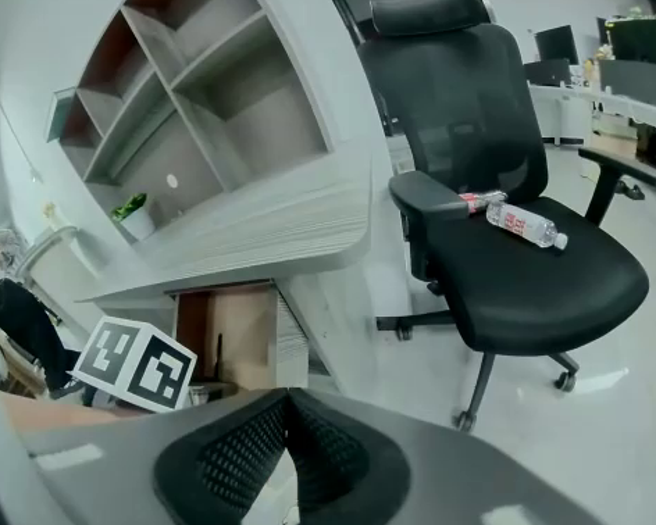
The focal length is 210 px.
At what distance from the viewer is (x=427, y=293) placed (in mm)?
872

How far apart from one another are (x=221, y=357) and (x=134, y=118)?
0.690 metres

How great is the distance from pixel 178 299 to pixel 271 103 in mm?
459

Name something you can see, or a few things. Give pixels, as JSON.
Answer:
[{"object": "black office chair", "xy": [516, 257]}, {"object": "bottle", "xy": [524, 225]}]

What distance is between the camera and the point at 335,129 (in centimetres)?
43.2

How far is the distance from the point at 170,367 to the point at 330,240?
17.1cm

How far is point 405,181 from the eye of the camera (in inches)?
15.58

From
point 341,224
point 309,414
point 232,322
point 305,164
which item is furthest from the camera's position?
point 305,164

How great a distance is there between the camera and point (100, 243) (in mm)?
898

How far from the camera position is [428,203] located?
27.7 cm

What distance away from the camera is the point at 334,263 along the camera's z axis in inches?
3.99

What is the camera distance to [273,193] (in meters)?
0.254

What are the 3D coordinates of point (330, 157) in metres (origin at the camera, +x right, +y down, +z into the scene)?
(0.007, -0.174, 0.338)

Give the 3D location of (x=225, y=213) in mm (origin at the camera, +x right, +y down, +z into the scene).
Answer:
(-138, -71, 267)

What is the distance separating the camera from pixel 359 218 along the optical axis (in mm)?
120

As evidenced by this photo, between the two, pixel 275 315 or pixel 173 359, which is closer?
pixel 173 359

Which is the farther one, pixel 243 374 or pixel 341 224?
pixel 243 374

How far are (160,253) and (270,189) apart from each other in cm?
18.1
